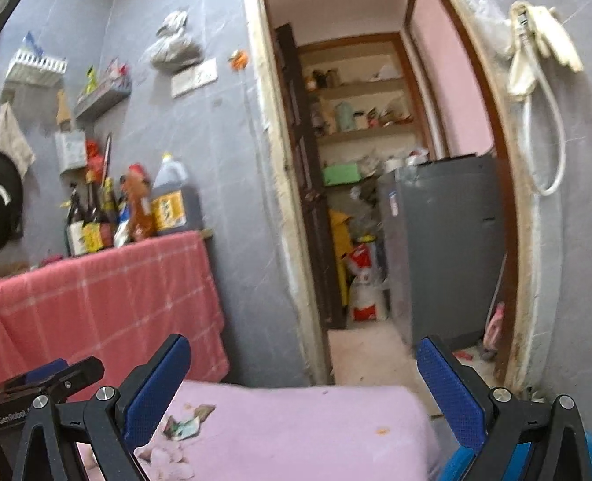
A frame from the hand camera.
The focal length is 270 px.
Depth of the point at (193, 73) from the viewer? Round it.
0.71 m
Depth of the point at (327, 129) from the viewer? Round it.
1.88 m
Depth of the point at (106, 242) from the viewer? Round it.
0.67 m
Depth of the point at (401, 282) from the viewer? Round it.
1.17 m
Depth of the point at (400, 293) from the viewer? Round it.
1.22 m
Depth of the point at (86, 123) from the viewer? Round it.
0.79 m
